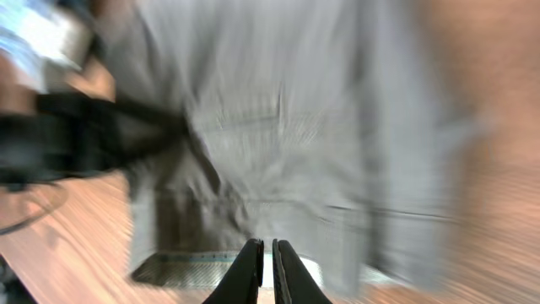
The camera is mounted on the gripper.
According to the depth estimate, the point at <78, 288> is 42.1 cm from the camera.
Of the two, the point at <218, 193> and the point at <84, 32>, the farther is the point at <84, 32>.
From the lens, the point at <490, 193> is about 15.1 cm away.
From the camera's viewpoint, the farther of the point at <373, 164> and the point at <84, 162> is the point at <84, 162>.
